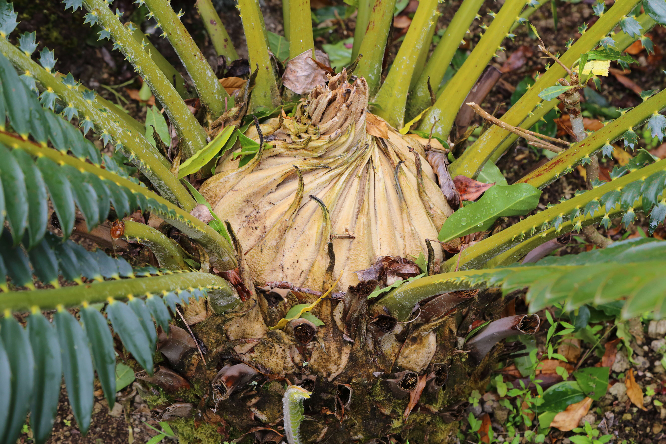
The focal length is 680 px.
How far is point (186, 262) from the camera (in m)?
0.998
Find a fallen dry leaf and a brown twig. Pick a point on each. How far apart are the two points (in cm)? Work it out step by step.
Fallen dry leaf: at (305, 72), depth ≈ 109.1 cm
Brown twig: at (519, 131), depth ≈ 101.4 cm
Difference in the image plane ≈ 33.9 cm
Depth difference = 109.1 − 101.4 = 7.7 cm
Straight-line distance = √(difference in the image plane² + depth difference²) = √(33.9² + 7.7²) = 34.8 cm
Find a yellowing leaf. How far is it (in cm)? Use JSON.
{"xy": [302, 309], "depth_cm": 94.9}
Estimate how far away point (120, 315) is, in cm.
67.6
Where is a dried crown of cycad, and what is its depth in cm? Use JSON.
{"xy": [337, 184], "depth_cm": 99.4}
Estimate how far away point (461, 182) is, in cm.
109.9
